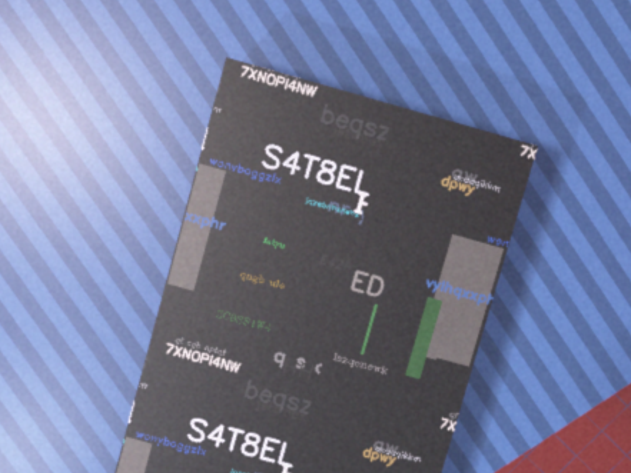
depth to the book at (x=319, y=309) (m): 0.33
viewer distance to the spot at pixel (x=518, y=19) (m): 0.35
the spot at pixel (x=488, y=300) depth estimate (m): 0.33
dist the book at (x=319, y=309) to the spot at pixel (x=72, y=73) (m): 0.16
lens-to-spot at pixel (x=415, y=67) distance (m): 0.35
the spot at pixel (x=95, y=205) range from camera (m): 0.37
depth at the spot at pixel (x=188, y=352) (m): 0.34
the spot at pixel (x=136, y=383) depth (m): 0.37
